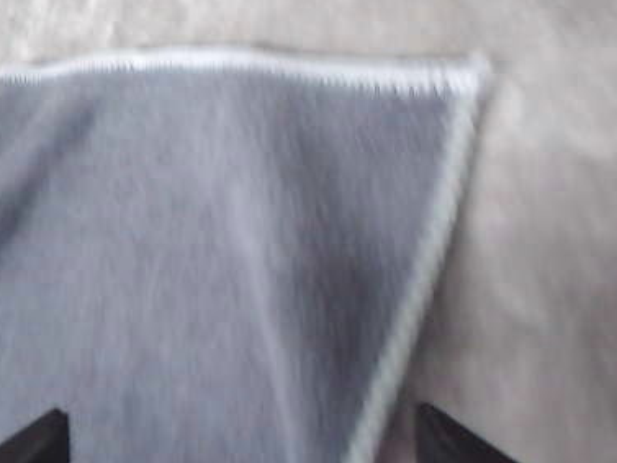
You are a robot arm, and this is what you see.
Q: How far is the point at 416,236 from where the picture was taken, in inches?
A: 6.5
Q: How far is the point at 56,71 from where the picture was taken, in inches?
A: 11.3
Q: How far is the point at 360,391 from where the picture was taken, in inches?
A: 6.6
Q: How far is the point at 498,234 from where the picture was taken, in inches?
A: 6.0
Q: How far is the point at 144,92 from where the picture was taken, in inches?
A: 9.6
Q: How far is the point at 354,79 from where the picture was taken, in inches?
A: 7.3
